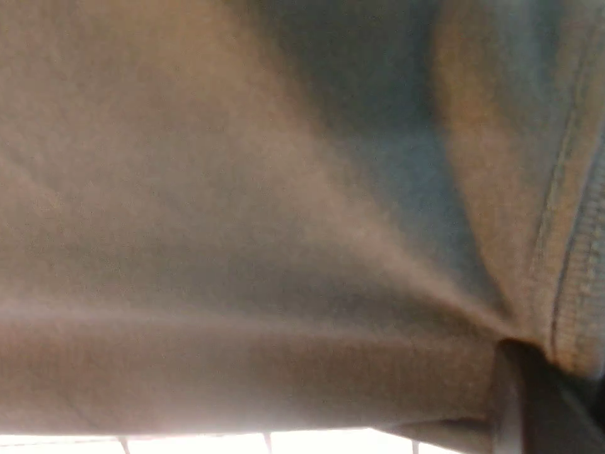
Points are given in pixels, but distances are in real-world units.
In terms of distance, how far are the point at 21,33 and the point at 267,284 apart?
0.071 m

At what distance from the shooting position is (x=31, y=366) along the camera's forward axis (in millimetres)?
153

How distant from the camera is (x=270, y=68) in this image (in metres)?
0.112

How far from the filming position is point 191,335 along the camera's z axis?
144 mm

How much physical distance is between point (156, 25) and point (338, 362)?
83 millimetres

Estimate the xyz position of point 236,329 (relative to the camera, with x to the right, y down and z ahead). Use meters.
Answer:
(-0.016, 0.025, 0.140)

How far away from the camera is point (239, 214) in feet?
0.419

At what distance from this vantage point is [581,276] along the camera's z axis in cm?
9.0

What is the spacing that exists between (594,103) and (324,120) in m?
0.049

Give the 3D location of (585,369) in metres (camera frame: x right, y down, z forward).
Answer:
(0.047, 0.024, 0.092)

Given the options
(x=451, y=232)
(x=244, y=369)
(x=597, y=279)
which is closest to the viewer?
(x=597, y=279)

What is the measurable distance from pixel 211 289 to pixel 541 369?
0.074 m

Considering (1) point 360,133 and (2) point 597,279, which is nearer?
(2) point 597,279

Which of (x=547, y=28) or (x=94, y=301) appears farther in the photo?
(x=94, y=301)

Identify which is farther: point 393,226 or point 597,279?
point 393,226

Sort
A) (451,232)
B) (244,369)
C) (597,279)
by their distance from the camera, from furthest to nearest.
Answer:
(244,369) → (451,232) → (597,279)

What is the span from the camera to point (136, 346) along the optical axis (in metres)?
0.148

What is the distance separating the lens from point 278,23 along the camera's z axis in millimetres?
107

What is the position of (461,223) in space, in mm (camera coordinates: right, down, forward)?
(32, -1, 112)

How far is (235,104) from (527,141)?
0.189 feet

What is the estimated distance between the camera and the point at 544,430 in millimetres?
79

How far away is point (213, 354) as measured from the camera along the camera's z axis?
14.5cm

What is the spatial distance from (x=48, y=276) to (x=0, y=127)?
0.034m
